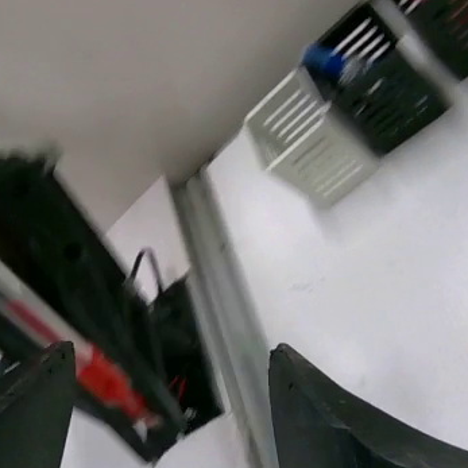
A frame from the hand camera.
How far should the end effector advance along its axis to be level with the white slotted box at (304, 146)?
33.6 cm
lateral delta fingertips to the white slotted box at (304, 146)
Right 10.9 cm
